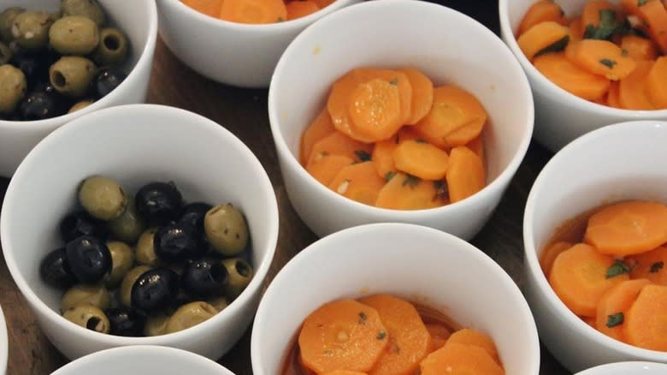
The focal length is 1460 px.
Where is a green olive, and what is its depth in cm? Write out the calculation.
Position in the image: (226, 229)
Edge pixels: (216, 205), (236, 253)
Size in the image = √((236 - 216)² + (253 - 205)²) = 52 px
Actual size ≈ 2.1 cm
Distance from the camera = focal length · actual size / size in the image = 1460 · 2.1 / 52 = 59.0 cm
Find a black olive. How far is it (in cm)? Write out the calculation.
Position in the image: (88, 258)
Edge pixels: (75, 238), (101, 279)
Size in the image = √((101 - 75)² + (279 - 238)²) = 49 px
Actual size ≈ 1.9 cm
Distance from the camera = focal length · actual size / size in the image = 1460 · 1.9 / 49 = 56.6 cm
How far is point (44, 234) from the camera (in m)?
0.59
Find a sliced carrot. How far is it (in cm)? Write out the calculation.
Position in the image: (342, 337)
Edge pixels: (298, 345), (386, 330)
Size in the image = √((386 - 298)² + (345 - 330)²) = 89 px
Actual size ≈ 3.5 cm
Distance from the camera = focal length · actual size / size in the image = 1460 · 3.5 / 89 = 57.4 cm
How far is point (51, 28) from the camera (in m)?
0.63
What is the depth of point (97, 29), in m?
0.64
